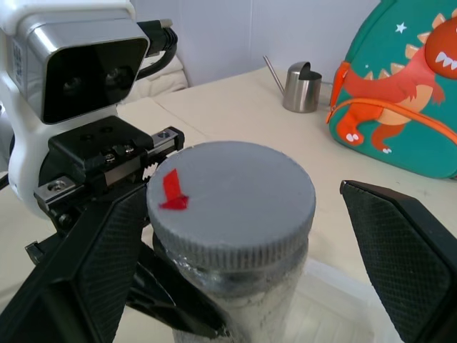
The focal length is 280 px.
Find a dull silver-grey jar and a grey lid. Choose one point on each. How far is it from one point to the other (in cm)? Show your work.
Dull silver-grey jar: pixel (235, 241), depth ≈ 6.9 cm
Grey lid: pixel (246, 218), depth ≈ 7.5 cm
Gap across the image ≈ 0.6 cm
Depth gap = 7.5 − 6.9 = 0.6 cm
Straight-line distance = √(gap across the image² + depth gap²) = √(0.6² + 0.6²) = 0.8 cm
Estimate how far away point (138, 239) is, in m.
0.080
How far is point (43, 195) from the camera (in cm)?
11.2
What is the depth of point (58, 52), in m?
0.088
